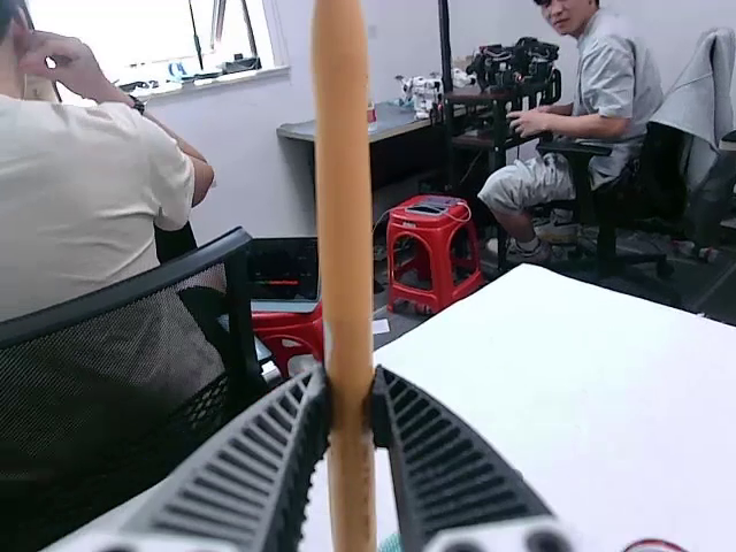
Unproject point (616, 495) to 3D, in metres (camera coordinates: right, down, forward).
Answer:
(0.217, 0.190, 0.456)

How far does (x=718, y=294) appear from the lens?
2.10 m

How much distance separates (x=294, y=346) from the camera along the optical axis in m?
1.64

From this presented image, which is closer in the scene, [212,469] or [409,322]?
[212,469]

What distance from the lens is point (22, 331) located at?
0.54 metres

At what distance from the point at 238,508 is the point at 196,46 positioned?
8.405ft

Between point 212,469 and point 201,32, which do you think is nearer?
point 212,469

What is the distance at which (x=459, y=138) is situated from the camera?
262.1 cm

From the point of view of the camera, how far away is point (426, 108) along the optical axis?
2.72 m

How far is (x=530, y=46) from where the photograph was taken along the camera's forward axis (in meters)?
2.41

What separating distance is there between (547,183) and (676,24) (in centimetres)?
99.5

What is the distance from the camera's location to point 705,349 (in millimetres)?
610

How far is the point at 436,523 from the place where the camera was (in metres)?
0.08

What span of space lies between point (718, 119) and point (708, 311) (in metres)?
0.72

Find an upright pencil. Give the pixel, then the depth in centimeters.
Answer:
(342, 173), 10.8 centimeters

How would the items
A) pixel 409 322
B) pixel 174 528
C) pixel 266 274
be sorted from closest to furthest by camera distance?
pixel 174 528
pixel 266 274
pixel 409 322

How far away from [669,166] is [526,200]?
0.55 m

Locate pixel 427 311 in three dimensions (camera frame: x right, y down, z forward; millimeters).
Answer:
(269, 156, 2395)
